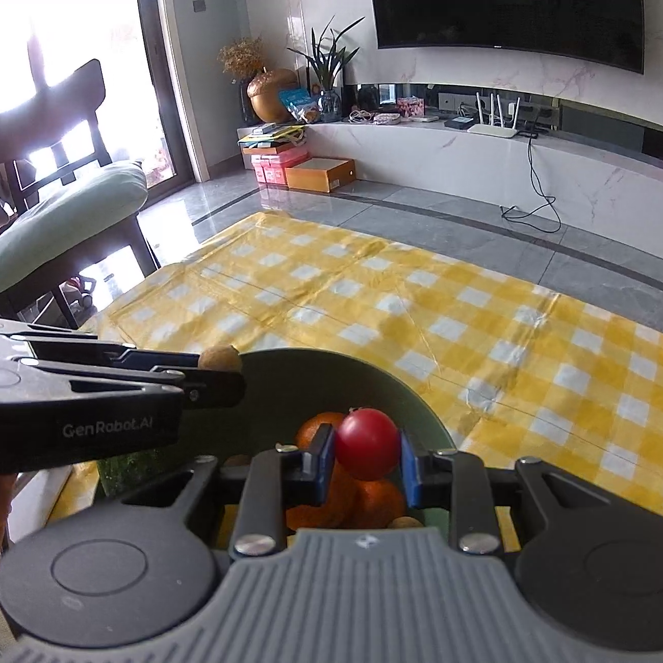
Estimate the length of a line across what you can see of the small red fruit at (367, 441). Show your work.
Physical size ≈ 2.7 cm
Edge pixels: (367, 408), (367, 481)
Size in the image = 481 − 408 = 73 px
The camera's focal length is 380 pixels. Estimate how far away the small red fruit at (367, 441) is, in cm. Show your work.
Depth = focal length × physical size / size in the image = 380 × 2.7 / 73 = 14.1 cm
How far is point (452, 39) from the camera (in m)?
1.227
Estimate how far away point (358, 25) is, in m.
1.453
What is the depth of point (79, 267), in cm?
63.5
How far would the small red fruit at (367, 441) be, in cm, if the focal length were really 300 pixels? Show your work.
Depth = focal length × physical size / size in the image = 300 × 2.7 / 73 = 11.1 cm
